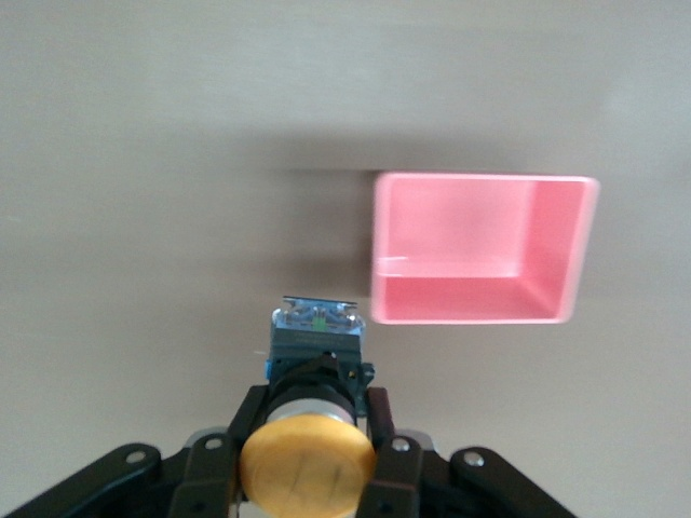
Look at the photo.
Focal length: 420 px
[request] Along the viewing direction, how far away is the pink box at (475,314)? A rough figure will do. Answer in a sentence.
[reply] Its depth is about 315 mm.
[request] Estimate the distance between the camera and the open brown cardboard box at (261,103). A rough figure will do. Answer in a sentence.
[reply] I can't find the open brown cardboard box in this picture.
[request] What's the camera's distance to the spot at (461,352)? A rough figure will do. Answer in a sentence.
[reply] The depth is 400 mm.
[request] Depth check: which is nearer the camera, the spot at (258,370) or the spot at (455,454)? Answer in a sentence.
[reply] It looks like the spot at (455,454) is nearer.
